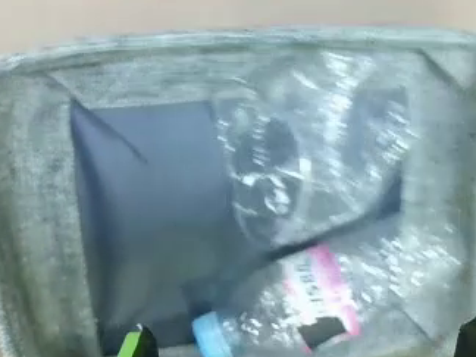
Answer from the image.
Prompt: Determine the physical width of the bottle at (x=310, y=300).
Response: Around 5.7 cm.

